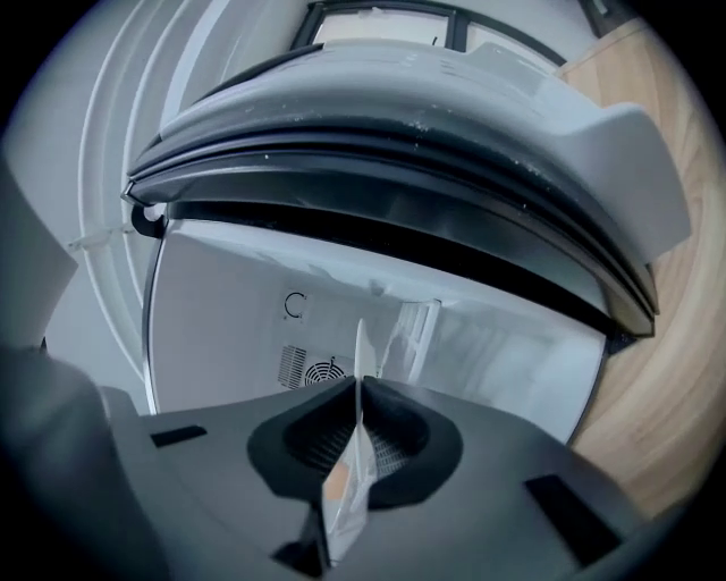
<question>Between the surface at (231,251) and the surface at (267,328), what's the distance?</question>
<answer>Straight line: 0.215 m.</answer>
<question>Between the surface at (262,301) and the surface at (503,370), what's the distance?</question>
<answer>Straight line: 0.395 m.</answer>
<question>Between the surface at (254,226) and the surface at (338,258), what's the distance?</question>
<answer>Straight line: 0.057 m.</answer>
